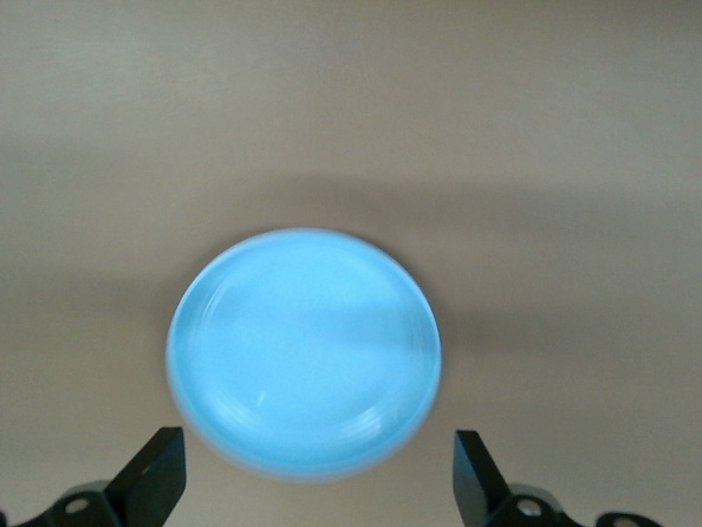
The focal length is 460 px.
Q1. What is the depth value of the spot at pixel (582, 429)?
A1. I'd estimate 0.371 m.

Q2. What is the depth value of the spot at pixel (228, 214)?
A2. I'd estimate 0.319 m.

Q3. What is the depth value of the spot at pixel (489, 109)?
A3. I'd estimate 0.305 m.

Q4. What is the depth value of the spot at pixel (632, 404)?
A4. I'd estimate 0.366 m.

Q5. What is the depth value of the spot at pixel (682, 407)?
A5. I'd estimate 0.368 m.

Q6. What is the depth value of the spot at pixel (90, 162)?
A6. I'd estimate 0.308 m.

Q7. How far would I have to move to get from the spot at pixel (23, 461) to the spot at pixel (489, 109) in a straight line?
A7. It comes to 0.451 m.

